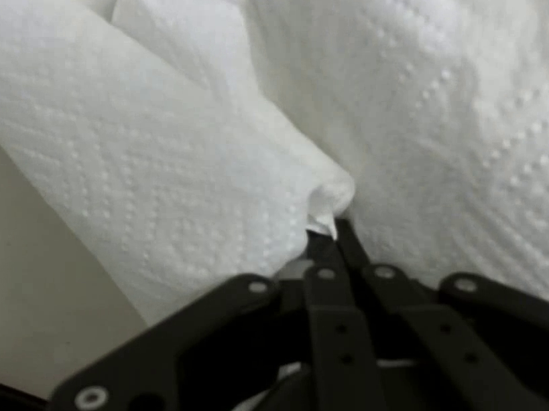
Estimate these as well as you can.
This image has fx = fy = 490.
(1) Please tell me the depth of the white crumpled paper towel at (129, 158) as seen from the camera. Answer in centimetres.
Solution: 14.1cm
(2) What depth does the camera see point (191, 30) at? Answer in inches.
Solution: 5.5in
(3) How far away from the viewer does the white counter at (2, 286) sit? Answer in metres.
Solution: 0.233m
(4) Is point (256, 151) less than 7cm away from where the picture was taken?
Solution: no
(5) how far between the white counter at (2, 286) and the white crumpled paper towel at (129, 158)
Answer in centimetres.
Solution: 14.0cm
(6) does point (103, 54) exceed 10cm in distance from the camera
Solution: yes
